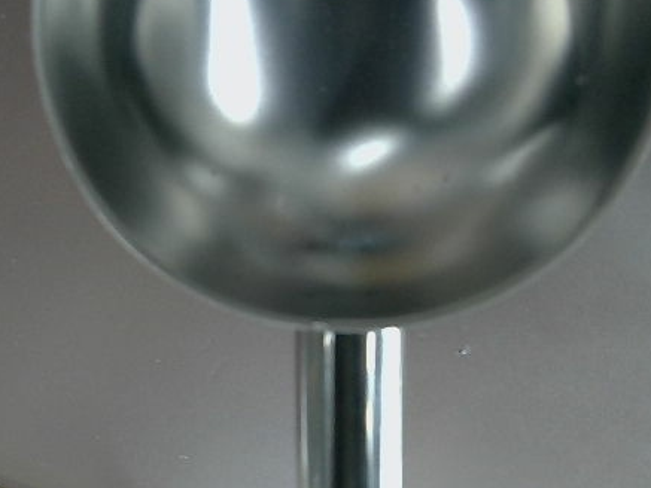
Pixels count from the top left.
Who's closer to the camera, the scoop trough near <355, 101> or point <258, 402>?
the scoop trough near <355, 101>

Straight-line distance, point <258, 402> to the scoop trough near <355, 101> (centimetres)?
approx. 33.9 cm

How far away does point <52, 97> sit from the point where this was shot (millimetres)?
approx. 124 mm

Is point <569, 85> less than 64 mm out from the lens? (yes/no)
no

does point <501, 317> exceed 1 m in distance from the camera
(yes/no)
no

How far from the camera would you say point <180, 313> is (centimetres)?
approx. 37.5 cm

